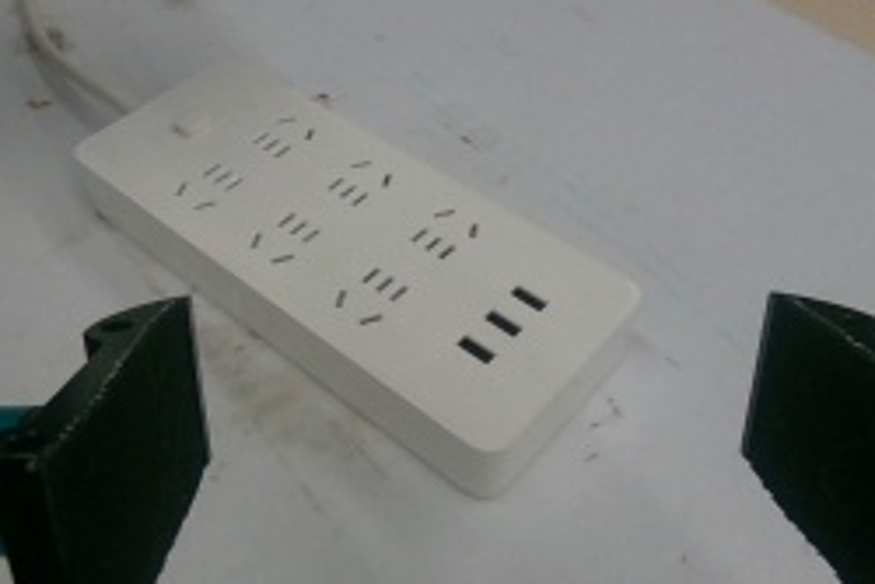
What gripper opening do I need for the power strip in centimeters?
about 9.1cm
